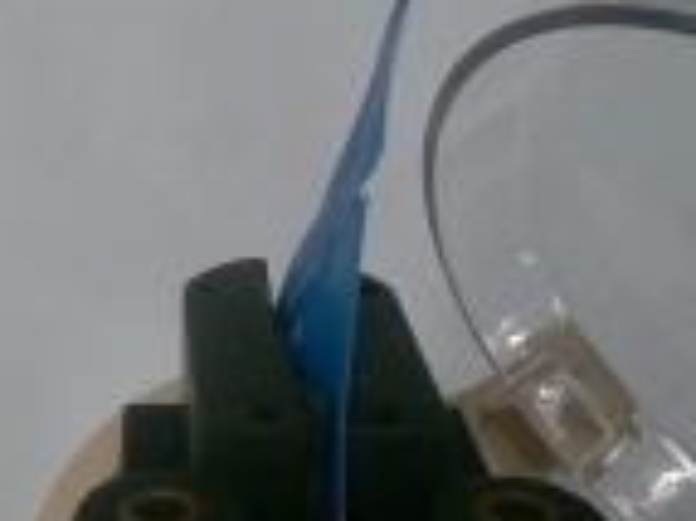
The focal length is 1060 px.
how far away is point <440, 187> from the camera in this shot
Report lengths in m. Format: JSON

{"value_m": 0.125}

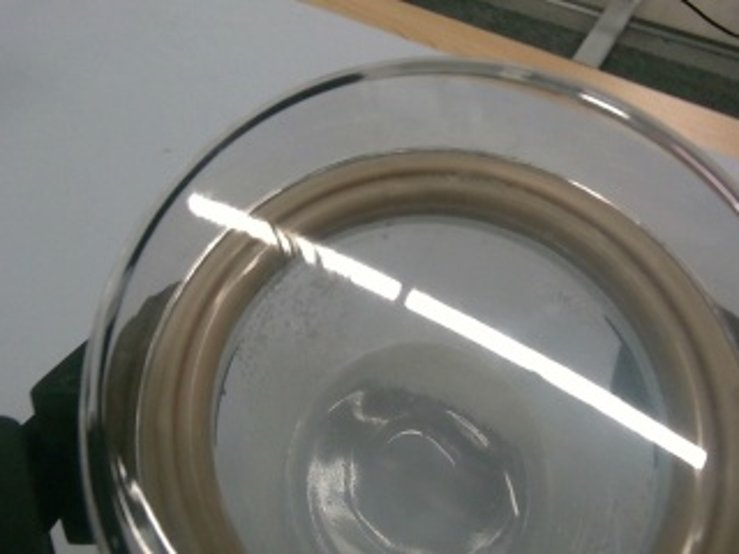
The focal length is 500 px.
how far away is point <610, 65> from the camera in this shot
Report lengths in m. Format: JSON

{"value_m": 1.277}

